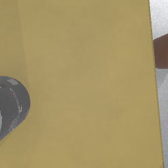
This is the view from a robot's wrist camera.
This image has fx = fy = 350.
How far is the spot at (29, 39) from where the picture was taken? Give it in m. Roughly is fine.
0.35 m from the camera.
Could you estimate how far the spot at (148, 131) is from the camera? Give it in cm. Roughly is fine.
The camera is 35 cm from the spot at (148, 131).
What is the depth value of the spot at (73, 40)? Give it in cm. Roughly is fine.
Estimated at 35 cm.
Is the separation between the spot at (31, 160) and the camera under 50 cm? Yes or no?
Yes.
